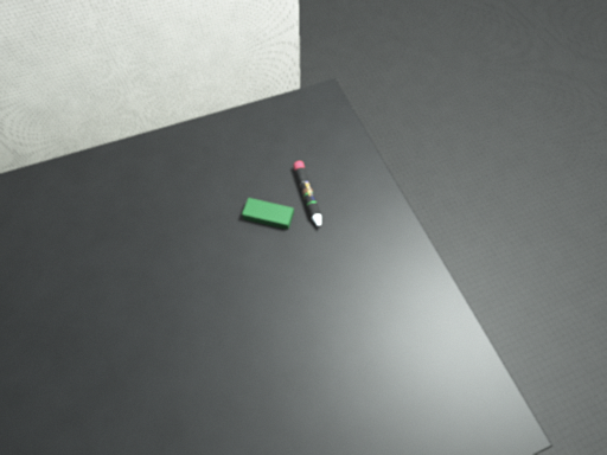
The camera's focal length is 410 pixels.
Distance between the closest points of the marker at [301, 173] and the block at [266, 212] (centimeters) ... 2.5 cm
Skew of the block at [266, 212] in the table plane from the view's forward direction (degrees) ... 74 degrees
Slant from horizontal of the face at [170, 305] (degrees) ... 0 degrees
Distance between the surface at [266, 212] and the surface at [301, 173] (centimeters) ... 10.2 cm
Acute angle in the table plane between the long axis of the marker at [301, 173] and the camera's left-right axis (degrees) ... 74 degrees
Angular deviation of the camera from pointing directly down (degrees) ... 28 degrees
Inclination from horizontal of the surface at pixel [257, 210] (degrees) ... 1 degree
